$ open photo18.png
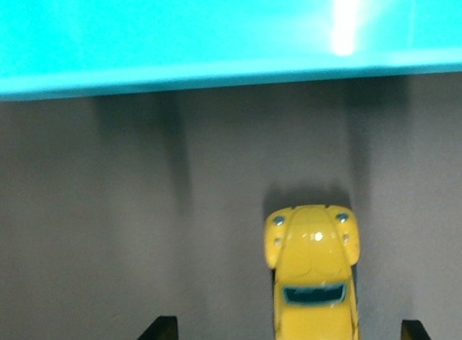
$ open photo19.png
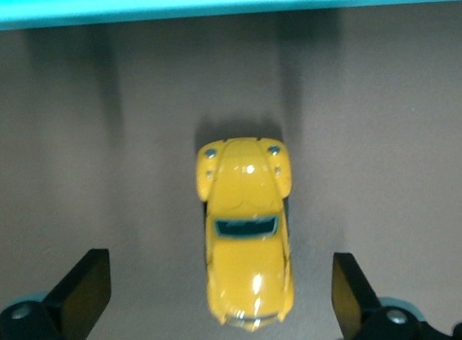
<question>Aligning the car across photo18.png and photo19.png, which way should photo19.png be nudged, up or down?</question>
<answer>down</answer>
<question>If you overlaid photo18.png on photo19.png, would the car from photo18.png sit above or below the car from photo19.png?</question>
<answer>below</answer>
